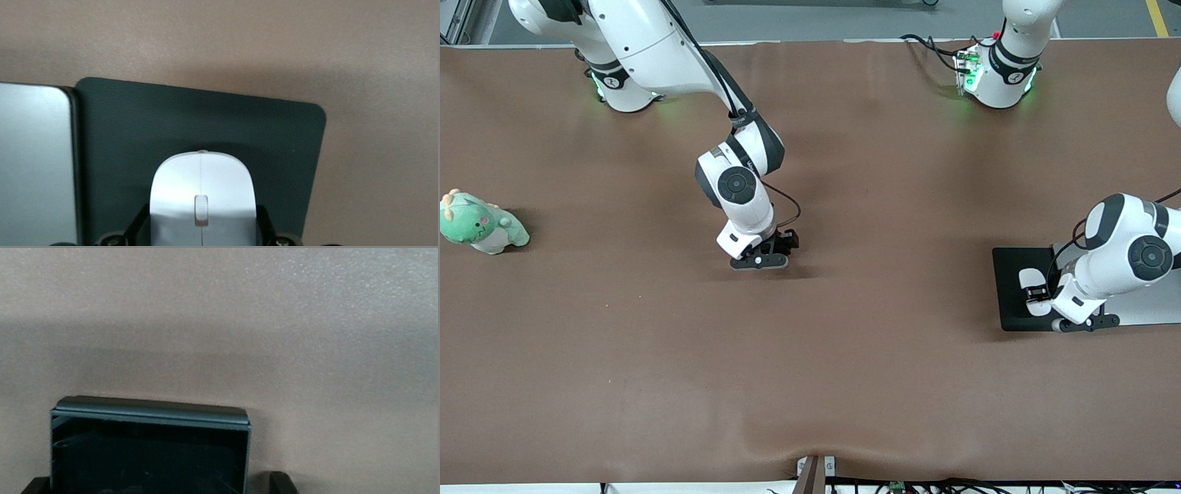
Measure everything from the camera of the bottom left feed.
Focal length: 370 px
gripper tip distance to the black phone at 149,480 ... 4 centimeters
